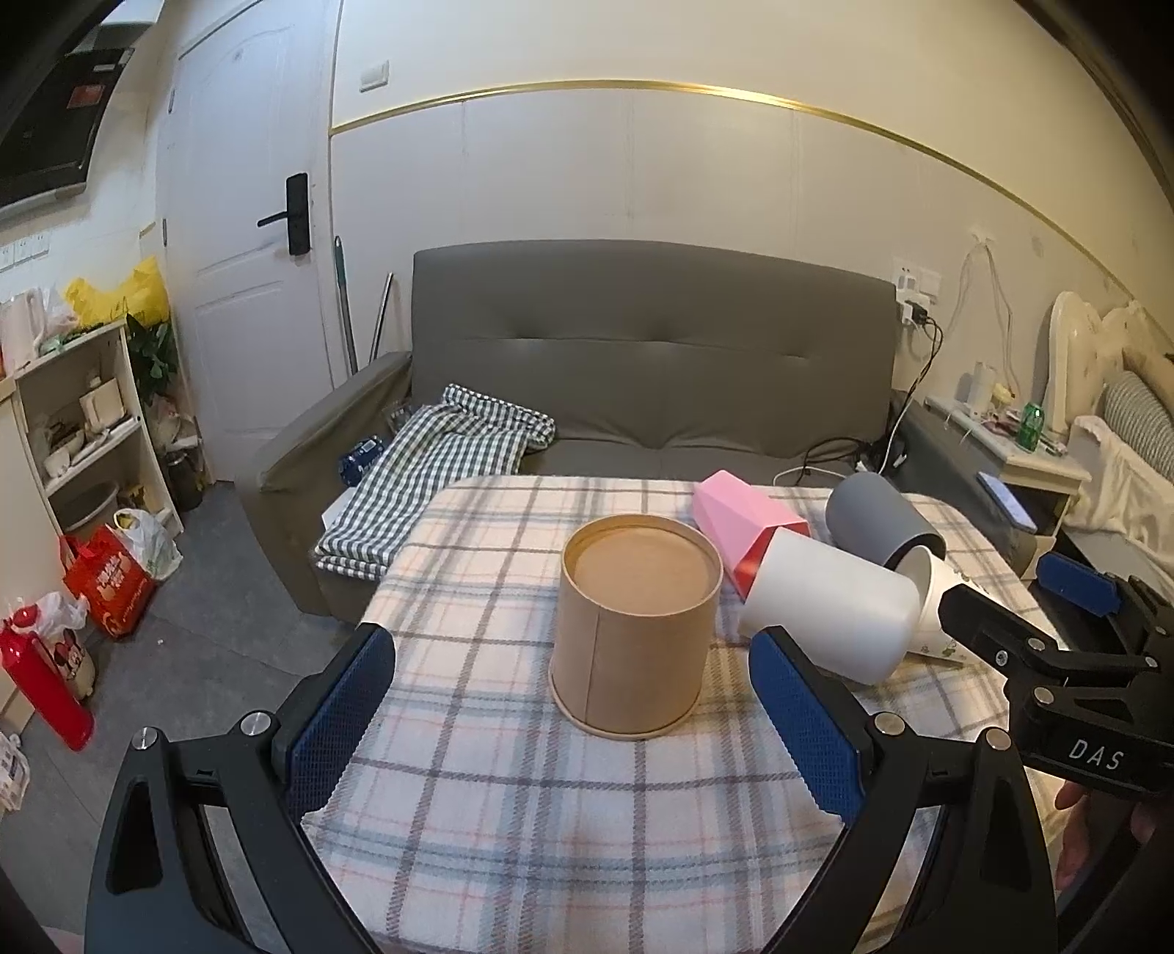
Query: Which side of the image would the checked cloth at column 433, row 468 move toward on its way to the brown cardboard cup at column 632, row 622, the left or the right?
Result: right
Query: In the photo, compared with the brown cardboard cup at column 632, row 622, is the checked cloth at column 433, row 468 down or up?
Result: up
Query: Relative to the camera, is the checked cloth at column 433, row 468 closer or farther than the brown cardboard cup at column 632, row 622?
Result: farther
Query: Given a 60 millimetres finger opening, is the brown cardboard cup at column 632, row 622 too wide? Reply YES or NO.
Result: YES
